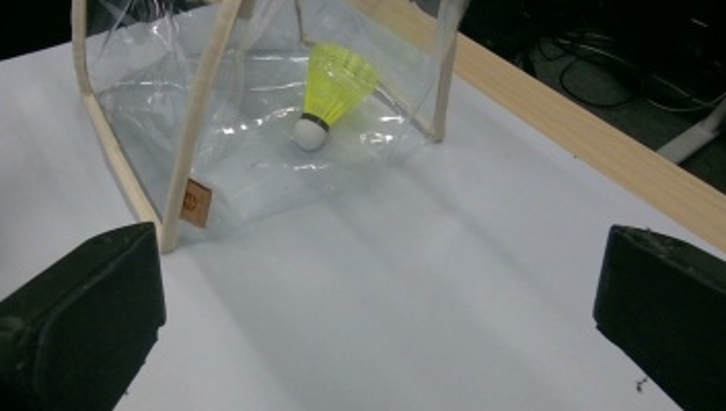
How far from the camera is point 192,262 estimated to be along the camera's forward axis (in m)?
0.29

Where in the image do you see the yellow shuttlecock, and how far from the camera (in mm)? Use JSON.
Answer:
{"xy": [336, 89], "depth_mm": 364}

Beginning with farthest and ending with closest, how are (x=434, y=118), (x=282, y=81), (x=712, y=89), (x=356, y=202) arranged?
(x=712, y=89)
(x=282, y=81)
(x=434, y=118)
(x=356, y=202)

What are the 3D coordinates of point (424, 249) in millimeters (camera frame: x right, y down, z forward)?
(43, 31, 318)

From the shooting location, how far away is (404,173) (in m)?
0.36

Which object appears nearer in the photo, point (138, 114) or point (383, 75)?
point (138, 114)

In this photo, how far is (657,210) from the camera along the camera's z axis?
0.36m

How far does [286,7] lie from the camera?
49.3 cm

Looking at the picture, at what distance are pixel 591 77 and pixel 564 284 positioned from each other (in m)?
1.55

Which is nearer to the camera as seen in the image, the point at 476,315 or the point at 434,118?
the point at 476,315

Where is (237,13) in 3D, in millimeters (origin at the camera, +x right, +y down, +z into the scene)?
(-66, -101, 233)

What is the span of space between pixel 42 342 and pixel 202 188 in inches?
9.13

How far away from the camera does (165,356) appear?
0.829 feet

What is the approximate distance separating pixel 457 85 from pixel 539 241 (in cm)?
19.1

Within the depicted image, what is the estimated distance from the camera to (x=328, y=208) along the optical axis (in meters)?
0.33

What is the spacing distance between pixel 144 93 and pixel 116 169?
0.311ft

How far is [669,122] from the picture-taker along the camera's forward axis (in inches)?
58.17

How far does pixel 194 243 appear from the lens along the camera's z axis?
305mm
